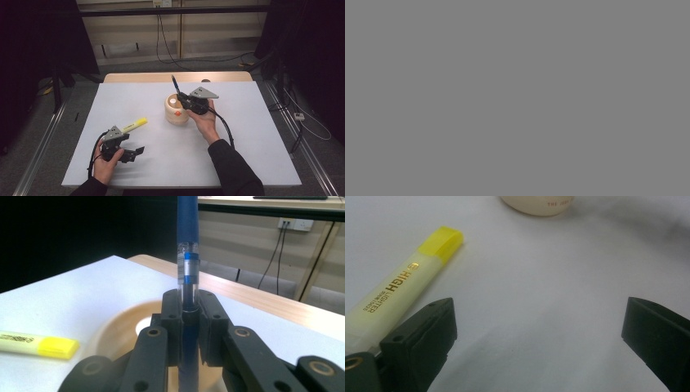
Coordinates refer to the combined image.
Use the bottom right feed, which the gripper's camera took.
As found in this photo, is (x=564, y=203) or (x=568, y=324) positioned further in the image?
(x=564, y=203)

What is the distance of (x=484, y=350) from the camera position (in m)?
0.125

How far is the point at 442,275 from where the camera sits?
15.7 cm

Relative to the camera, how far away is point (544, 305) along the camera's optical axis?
0.505 feet

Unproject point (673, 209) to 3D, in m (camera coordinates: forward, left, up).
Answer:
(0.314, -0.267, 0.145)

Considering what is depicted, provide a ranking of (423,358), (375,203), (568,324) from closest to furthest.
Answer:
(423,358) < (568,324) < (375,203)

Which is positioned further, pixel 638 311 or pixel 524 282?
pixel 524 282

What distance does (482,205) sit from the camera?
0.231 meters

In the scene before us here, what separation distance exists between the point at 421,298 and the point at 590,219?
0.227 metres

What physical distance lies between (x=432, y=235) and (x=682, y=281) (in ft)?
0.853

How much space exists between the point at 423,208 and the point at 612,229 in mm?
233

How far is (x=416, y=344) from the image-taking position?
0.062m

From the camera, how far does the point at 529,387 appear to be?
116 millimetres

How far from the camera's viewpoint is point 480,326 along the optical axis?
13.5 cm

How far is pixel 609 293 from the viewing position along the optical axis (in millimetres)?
173

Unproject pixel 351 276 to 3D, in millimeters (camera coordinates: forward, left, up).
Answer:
(145, 127, 14)

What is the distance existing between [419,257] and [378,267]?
38mm

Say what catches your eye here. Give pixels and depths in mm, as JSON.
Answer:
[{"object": "yellow highlighter", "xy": [398, 288], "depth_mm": 127}]
